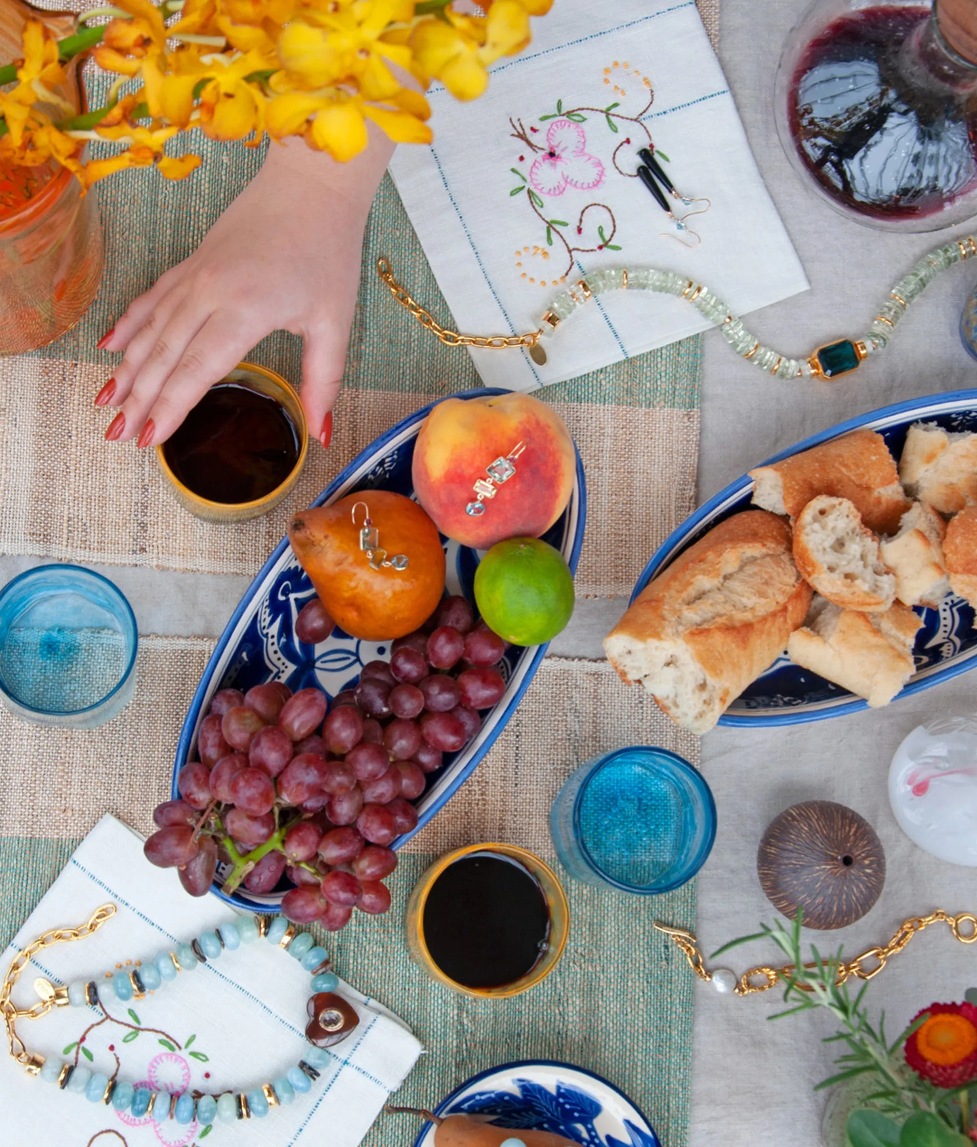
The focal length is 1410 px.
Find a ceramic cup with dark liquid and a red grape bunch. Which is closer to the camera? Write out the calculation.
Ceramic cup with dark liquid: pixel (487, 920), depth: about 75.8 cm
Red grape bunch: pixel (327, 769), depth: about 67.2 cm
Comparison: 67.2 < 75.8
Answer: red grape bunch
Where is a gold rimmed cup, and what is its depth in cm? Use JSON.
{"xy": [551, 903], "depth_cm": 75.9}
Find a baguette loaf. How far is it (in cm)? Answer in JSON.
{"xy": [712, 618], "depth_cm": 70.7}
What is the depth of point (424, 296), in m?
0.790
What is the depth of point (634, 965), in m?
0.788
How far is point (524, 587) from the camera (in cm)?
68.2
